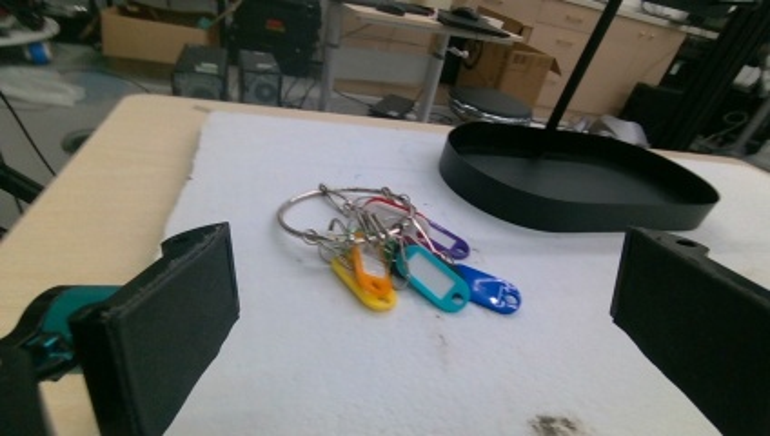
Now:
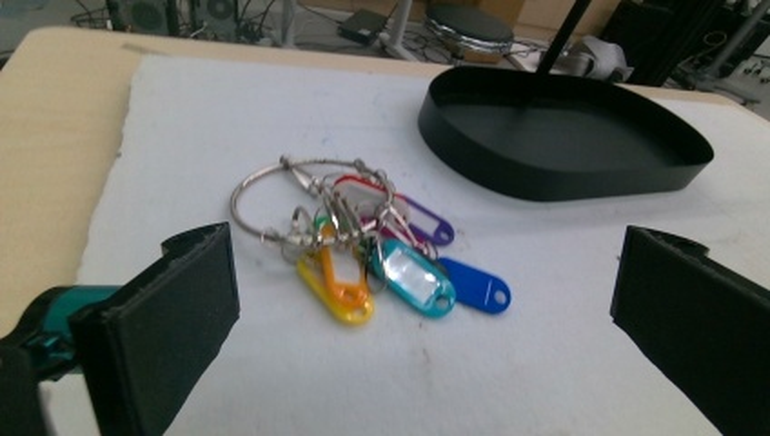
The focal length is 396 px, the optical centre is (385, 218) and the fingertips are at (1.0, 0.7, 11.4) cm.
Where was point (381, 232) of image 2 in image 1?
[404, 238]
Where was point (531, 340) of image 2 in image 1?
[540, 337]
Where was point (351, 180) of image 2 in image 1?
[379, 201]
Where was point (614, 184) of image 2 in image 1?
[621, 218]
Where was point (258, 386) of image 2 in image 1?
[296, 349]
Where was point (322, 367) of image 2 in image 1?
[350, 340]
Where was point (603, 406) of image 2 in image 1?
[609, 395]
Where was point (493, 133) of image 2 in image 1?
[506, 175]
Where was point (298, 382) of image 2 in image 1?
[330, 349]
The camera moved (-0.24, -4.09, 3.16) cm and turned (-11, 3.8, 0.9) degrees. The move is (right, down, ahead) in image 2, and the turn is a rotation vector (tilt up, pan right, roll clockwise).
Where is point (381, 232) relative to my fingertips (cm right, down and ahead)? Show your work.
In image 1: (404, 238)
Lens distortion: small
Without the rotation = (404, 238) rotated by (11, -3.8, -0.9) degrees = (377, 161)
Disparity in y = 161 − 232 = -71 px
Pixels from centre = 161 − 218 = -57 px
Depth = (focal length × move down − pixels from centre × move ahead) / disparity = (396 × (-4.09) − (-57) × 3.16) / (-71) = (-1619.64 − (-180.12)) / (-71) = -1439.52 / (-71) = 20.3 cm
Right of the camera = (x − centre x) × depth / focal length = (381 − 385) × 20.3 / 396 = -0.2 cm
Down from the camera = (y − centre y) × depth / focal length = (232 − 218) × 20.3 / 396 = 0.7 cm
From the fingertips = (right, down, depth) − fingertips = (-0.2, 0.7, 20.3) − (1.0, 0.7, 11.4) = (-1.2, 0.0, 8.9) cm
Between the fingers? no
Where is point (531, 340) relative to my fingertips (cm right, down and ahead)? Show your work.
In image 1: (540, 337)
Lens distortion: small
Without the rotation = (540, 337) rotated by (11, -3.8, -0.9) degrees = (507, 254)
Disparity in y = 254 − 340 = -86 px
Pixels from centre = 254 − 218 = 36 px
Depth = (focal length × move down − pixels from centre × move ahead) / disparity = (396 × (-4.09) − 36 × 3.16) / (-86) = (-1619.64 − 113.76) / (-86) = -1733.4 / (-86) = 20.2 cm
Right of the camera = (x − centre x) × depth / focal length = (531 − 385) × 20.2 / 396 = 7.4 cm
Down from the camera = (y − centre y) × depth / focal length = (340 − 218) × 20.2 / 396 = 6.2 cm
From the fingertips = (right, down, depth) − fingertips = (7.4, 6.2, 20.2) − (1.0, 0.7, 11.4) = (6.4, 5.5, 8.8) cm
Between the fingers? no
